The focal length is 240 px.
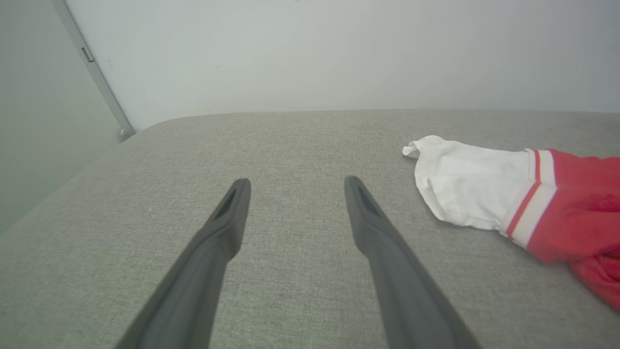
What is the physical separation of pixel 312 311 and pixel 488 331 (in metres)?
0.102

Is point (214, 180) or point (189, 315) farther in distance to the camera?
point (214, 180)

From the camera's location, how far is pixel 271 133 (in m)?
0.348

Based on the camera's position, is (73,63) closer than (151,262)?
No

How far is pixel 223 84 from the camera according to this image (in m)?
0.598

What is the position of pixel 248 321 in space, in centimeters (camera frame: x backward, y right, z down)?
(-14.6, -3.7, 9.6)

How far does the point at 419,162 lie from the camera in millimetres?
226

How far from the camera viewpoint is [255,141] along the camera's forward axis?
32.5cm

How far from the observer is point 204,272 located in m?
0.067

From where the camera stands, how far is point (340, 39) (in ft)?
1.643

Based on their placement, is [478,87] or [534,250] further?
[478,87]

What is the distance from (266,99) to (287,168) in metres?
0.394

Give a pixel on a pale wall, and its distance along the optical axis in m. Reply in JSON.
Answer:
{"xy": [338, 48], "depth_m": 0.511}

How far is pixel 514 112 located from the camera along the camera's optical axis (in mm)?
347

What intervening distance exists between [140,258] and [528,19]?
71.3cm

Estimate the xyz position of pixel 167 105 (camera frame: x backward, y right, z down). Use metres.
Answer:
(-0.660, -0.392, -0.175)

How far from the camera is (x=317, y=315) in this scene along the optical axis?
0.144 m

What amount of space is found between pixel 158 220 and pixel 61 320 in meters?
0.093
